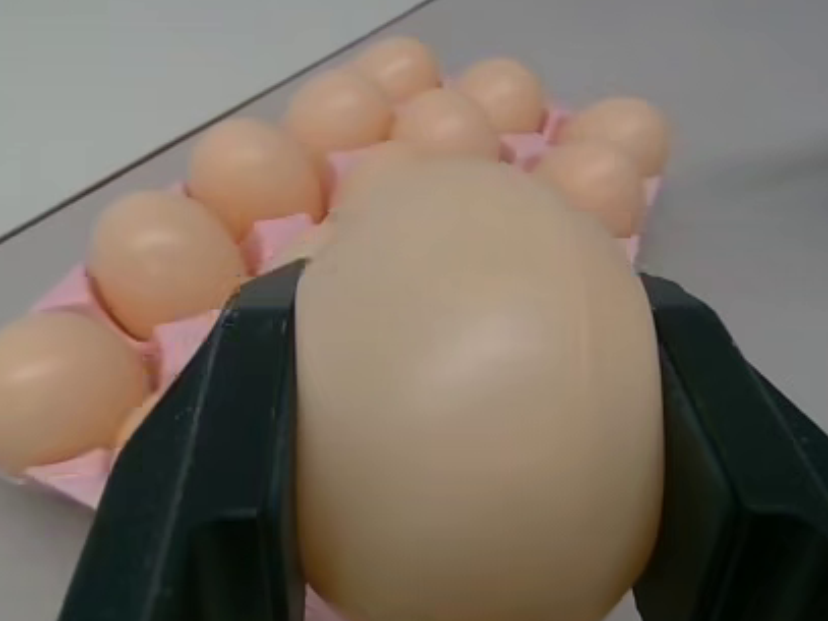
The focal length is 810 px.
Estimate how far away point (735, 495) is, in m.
0.06
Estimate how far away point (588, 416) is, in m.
0.07
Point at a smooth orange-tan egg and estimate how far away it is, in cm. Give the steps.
Pixel: (251, 172)
Edges: (188, 189), (311, 161)
Size in the image = sqrt((311 - 188)^2 + (189 - 161)^2) = 126 px
Real size: about 3.8 cm
Depth = focal length * real size / size in the image = 810 * 3.8 / 126 = 24.4 cm
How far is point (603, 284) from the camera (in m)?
0.07
